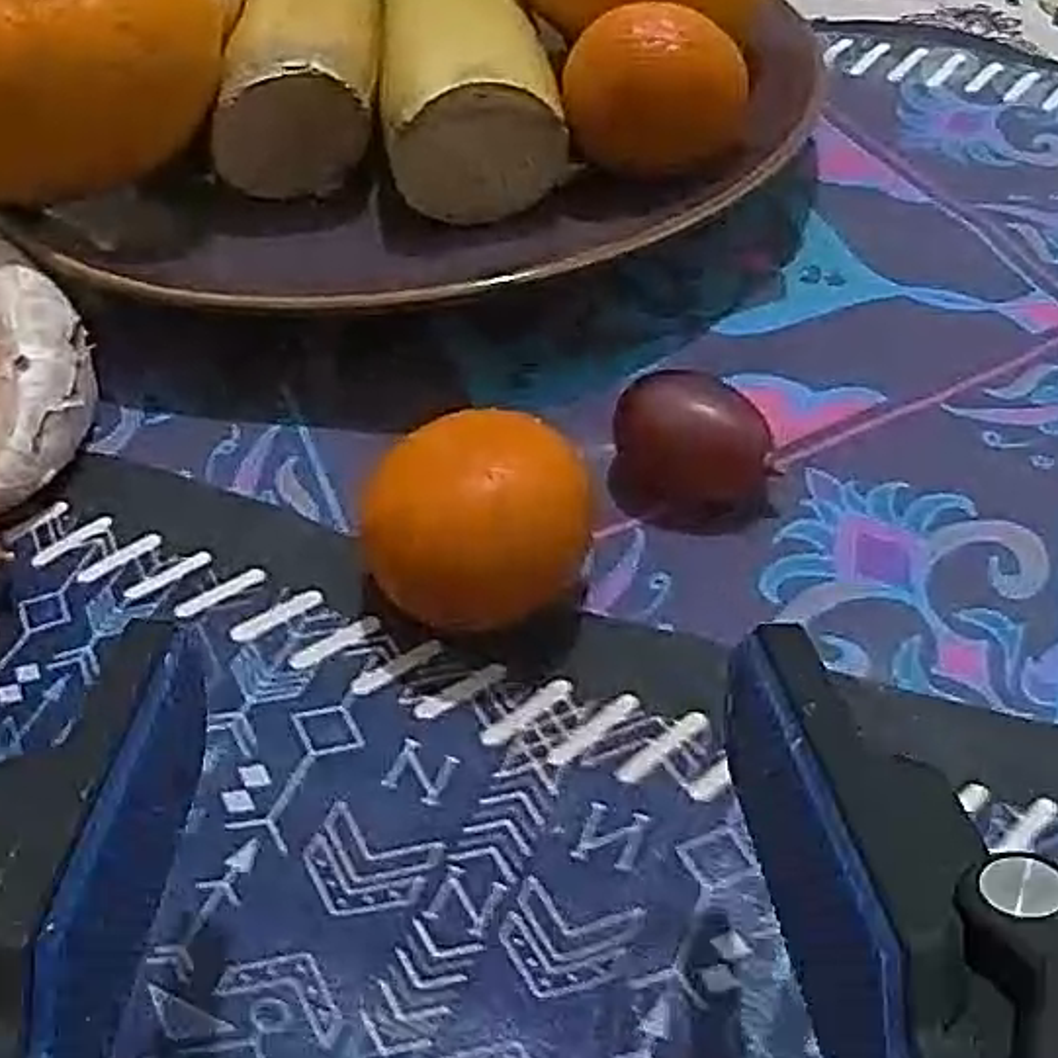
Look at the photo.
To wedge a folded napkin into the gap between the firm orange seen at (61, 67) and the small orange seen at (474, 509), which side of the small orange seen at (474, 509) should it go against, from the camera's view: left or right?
Left.

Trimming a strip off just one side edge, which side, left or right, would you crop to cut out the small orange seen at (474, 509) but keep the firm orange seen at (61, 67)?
Right.

